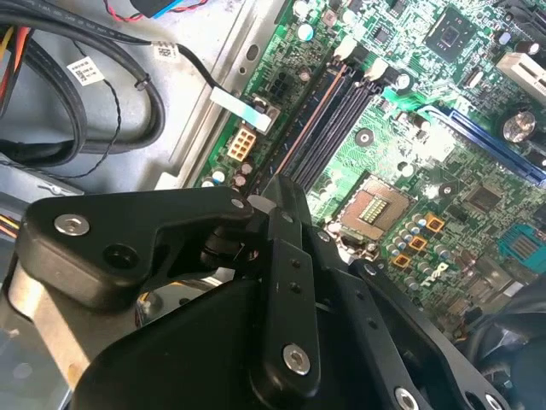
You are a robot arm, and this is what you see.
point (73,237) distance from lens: 67 mm
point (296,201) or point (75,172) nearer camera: Point (296,201)
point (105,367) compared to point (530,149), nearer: Point (105,367)
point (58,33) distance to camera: 163 mm
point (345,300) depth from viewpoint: 86 mm
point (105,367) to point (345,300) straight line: 56 mm
